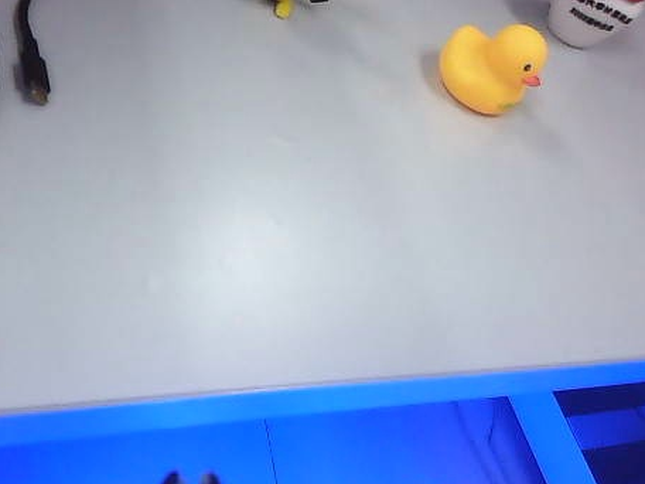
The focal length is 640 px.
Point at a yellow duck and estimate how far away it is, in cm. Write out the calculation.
Pixel: (487, 70)
Endpoints: (492, 37), (492, 115)
Apparent span = 115 - 37 = 78 px
Physical span ≈ 3.8 cm
Distance = focal length · physical span / apparent span = 640 · 3.8 / 78 = 31.2 cm
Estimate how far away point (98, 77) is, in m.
0.273
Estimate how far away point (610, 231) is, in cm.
30.4
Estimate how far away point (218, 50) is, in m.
0.306
